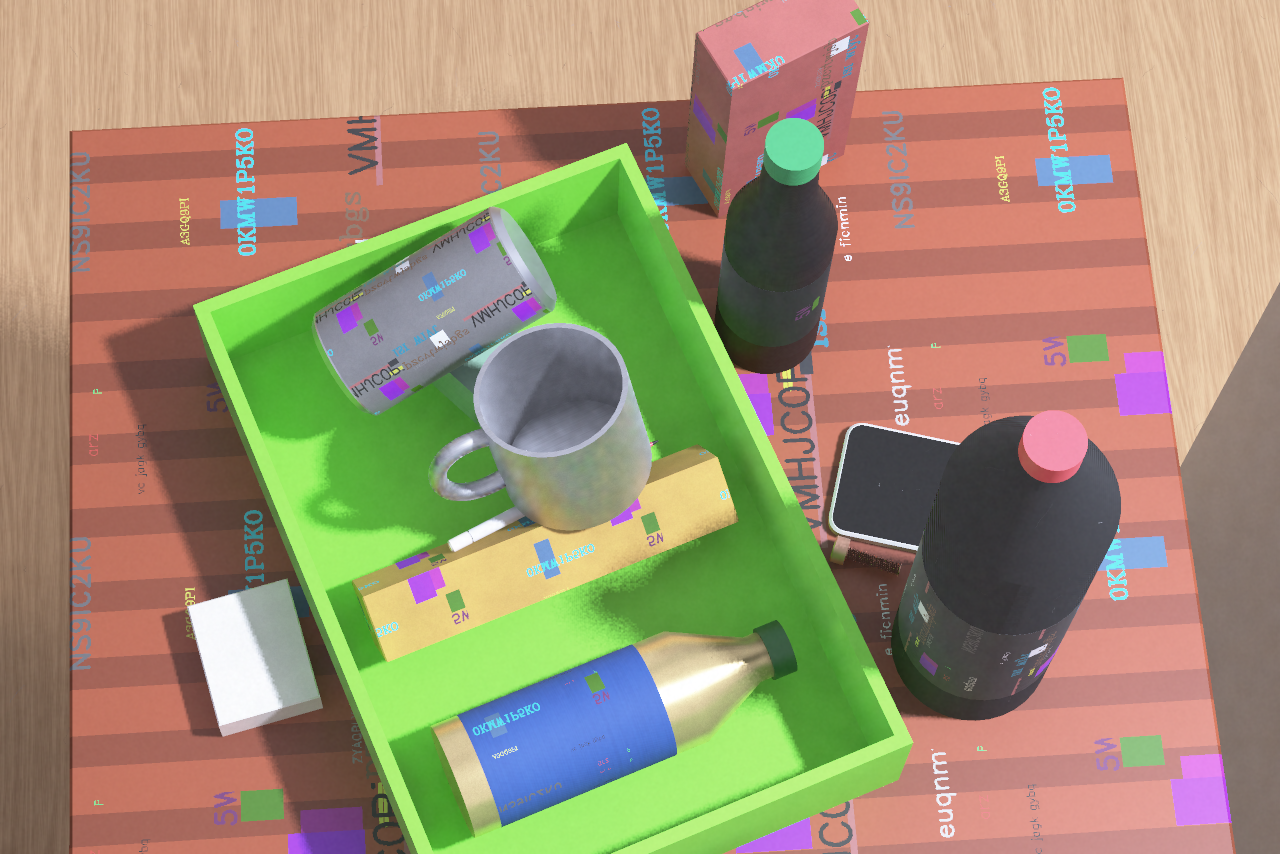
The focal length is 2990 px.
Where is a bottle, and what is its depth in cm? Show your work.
Position in the image: (1004, 563)
Edge pixels: (924, 531), (1084, 595)
Span in the image = √((1084 - 924)² + (595 - 531)²) = 172 px
Real span ≈ 8.5 cm
Distance = focal length × real span / span in the image = 2990 × 8.5 / 172 = 147.8 cm
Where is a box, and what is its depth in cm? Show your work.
Position in the image: (539, 558)
Edge pixels: (366, 622), (725, 480)
Span in the image = √((725 - 366)² + (622 - 480)²) = 386 px
Real span ≈ 21.1 cm
Distance = focal length × real span / span in the image = 2990 × 21.1 / 386 = 163.4 cm
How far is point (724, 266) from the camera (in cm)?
163.7
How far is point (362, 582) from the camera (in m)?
1.632
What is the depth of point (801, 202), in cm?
154.8
